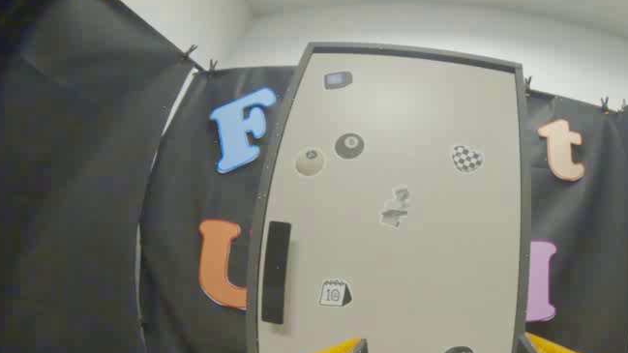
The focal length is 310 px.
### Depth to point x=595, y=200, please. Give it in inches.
approximately 29.3 in

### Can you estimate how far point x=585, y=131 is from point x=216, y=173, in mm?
approximately 1462 mm

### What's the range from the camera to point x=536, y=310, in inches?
approximately 29.1 in

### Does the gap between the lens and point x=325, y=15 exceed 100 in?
no

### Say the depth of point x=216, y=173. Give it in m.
approximately 1.219 m

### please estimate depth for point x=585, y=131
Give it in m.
approximately 0.844 m

